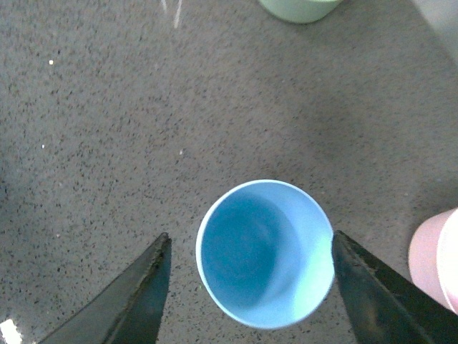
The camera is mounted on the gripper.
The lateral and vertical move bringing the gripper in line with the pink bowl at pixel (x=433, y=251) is 16.4 cm right and 10.5 cm down.
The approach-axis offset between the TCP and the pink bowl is 9.9 cm.
